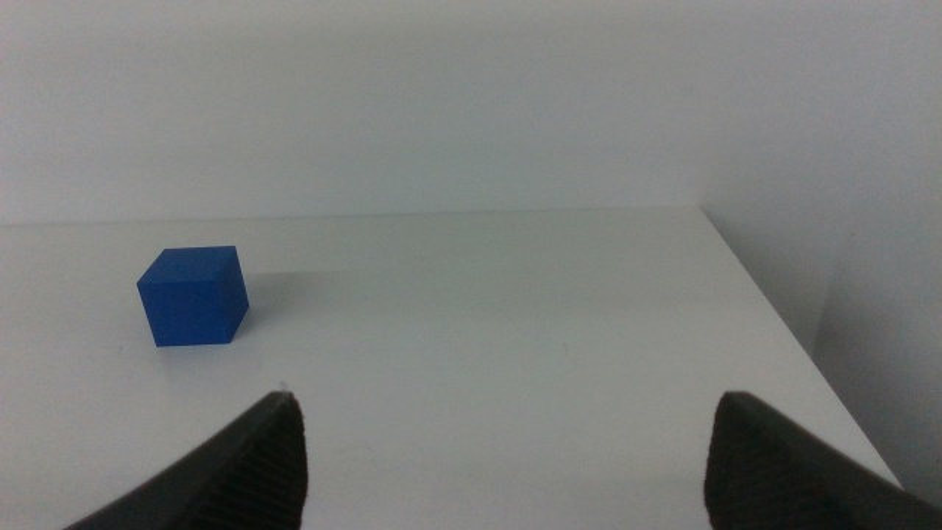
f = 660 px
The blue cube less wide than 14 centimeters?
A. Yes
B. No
A. Yes
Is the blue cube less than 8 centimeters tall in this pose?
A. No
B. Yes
B. Yes
